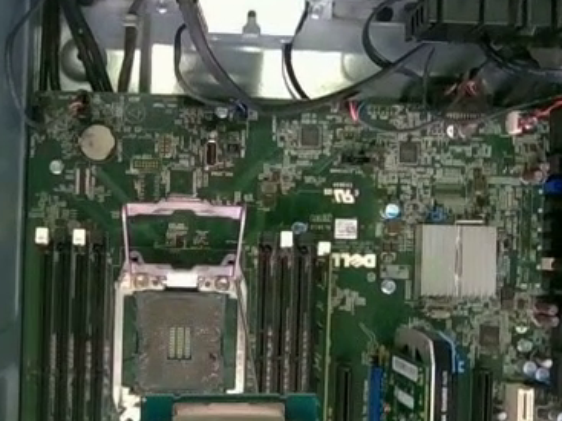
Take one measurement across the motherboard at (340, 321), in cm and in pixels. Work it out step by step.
Actual size ≈ 30.8 cm
Opposite edges: (25, 310), (550, 329)
Apparent size = √((550 − 25)² + (329 − 310)²) = 525 px
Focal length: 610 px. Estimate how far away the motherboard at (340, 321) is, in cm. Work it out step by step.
Distance from the camera = focal length × actual size ÷ apparent size = 610 × 30.8 ÷ 525 = 35.8 cm
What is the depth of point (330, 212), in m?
0.355
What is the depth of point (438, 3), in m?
0.282
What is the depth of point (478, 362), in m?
0.356
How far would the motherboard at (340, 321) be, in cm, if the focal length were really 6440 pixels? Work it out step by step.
Distance from the camera = focal length × actual size ÷ apparent size = 6440 × 30.8 ÷ 525 = 377.8 cm
